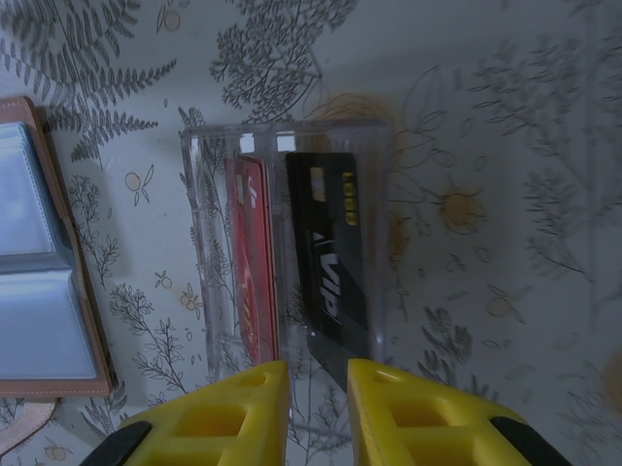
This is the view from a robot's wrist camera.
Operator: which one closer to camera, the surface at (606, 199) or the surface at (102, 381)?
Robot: the surface at (606, 199)
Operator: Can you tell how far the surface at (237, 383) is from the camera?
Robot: 7.7 cm
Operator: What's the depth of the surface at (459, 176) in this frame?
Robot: 15.7 cm
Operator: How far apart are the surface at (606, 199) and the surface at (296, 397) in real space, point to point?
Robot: 16.7 cm
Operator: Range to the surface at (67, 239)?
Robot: 18.9 cm
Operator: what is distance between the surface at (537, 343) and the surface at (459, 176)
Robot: 8.5 cm
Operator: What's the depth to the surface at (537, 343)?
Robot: 17.0 cm
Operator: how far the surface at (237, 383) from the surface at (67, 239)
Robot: 15.9 cm
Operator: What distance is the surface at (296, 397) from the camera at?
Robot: 19.6 cm
